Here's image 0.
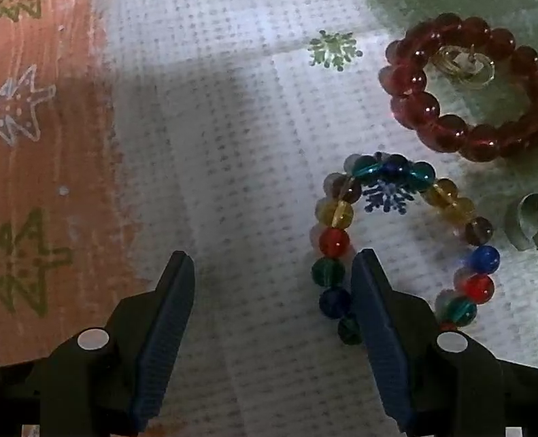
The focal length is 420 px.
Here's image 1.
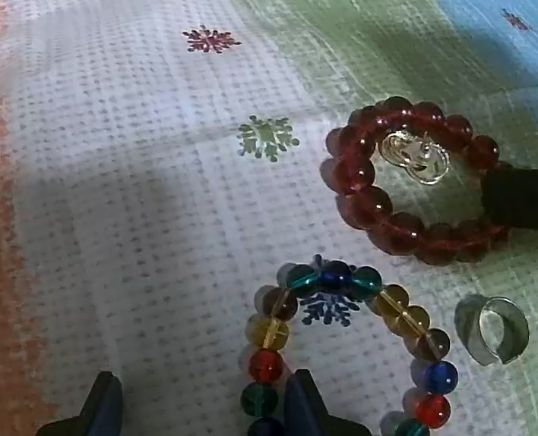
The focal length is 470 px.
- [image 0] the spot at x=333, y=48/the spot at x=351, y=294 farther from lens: the spot at x=333, y=48
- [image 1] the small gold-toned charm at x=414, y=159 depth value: 16 cm
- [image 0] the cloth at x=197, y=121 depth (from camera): 14 cm
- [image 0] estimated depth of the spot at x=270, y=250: 13 cm
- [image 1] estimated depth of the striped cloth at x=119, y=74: 17 cm
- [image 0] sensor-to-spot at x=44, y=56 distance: 15 cm
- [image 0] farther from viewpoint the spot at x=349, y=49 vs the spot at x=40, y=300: the spot at x=349, y=49
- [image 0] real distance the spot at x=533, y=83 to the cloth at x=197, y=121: 14 cm
